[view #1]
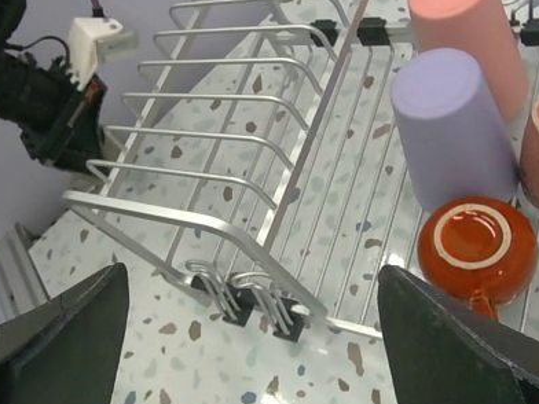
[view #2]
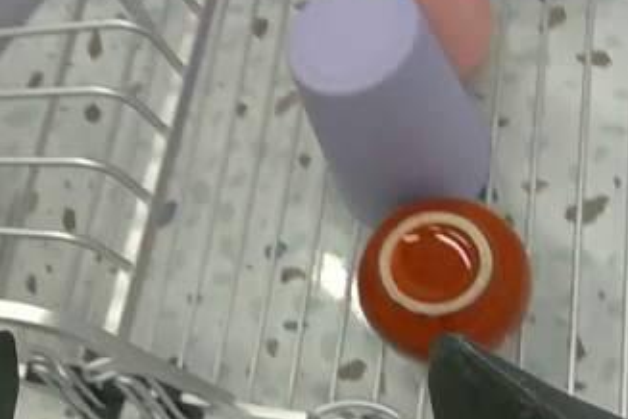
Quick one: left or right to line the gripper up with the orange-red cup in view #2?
Right
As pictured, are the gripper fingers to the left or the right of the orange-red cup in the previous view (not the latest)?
Left
